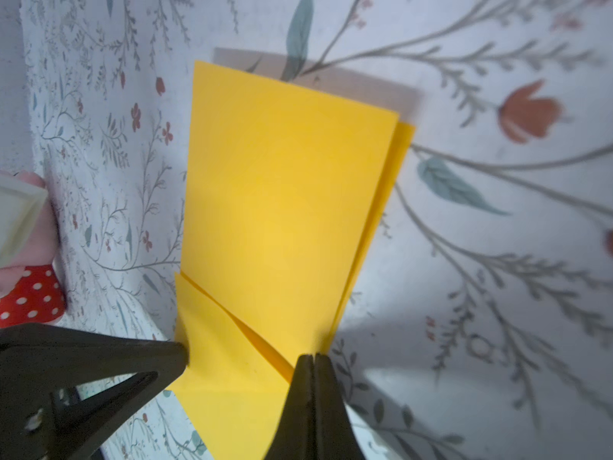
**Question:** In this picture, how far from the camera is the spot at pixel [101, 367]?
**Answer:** I'd say 131mm.

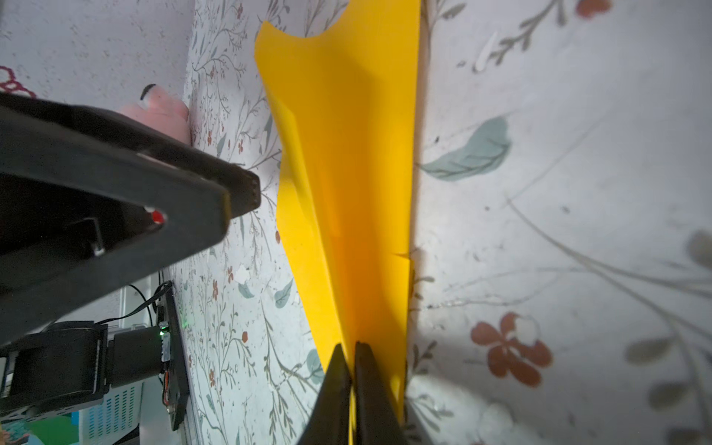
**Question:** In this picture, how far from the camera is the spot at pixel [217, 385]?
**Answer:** I'd say 223mm.

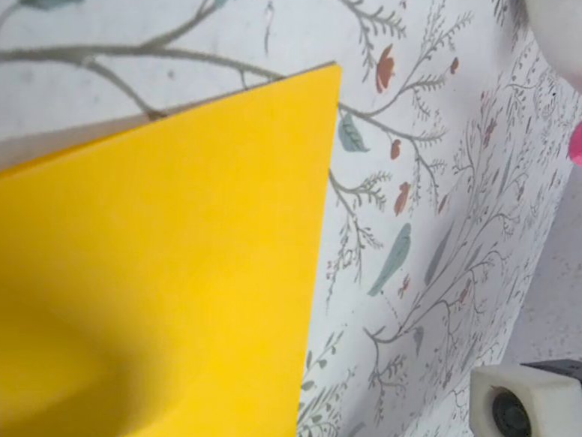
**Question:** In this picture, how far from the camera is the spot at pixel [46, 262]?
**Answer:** I'd say 67mm.

